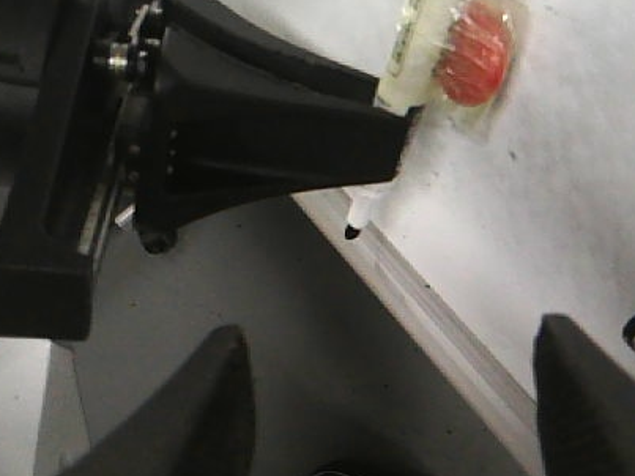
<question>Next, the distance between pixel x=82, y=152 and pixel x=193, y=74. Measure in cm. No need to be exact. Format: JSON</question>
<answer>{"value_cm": 3}</answer>
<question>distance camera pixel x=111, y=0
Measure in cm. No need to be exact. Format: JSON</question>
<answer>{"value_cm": 20}</answer>
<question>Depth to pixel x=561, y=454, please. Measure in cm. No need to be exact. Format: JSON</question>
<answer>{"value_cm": 10}</answer>
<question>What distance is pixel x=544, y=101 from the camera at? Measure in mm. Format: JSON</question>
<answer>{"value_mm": 209}</answer>
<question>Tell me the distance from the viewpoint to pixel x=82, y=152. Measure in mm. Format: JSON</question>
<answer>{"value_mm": 182}</answer>
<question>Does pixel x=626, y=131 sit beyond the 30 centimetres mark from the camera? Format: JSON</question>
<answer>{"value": false}</answer>
